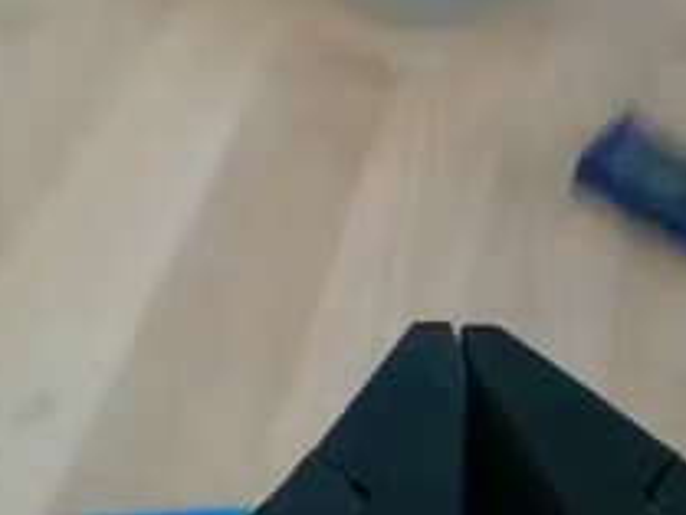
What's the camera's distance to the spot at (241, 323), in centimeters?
Around 32.3 centimeters.

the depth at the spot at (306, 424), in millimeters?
That's 303 millimeters.

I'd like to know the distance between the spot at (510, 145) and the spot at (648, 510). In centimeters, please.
About 34.1 centimeters apart.

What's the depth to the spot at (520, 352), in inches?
3.9 inches, roughly.

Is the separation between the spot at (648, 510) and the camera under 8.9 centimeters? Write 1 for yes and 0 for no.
1

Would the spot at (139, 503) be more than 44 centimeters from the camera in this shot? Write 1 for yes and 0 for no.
0

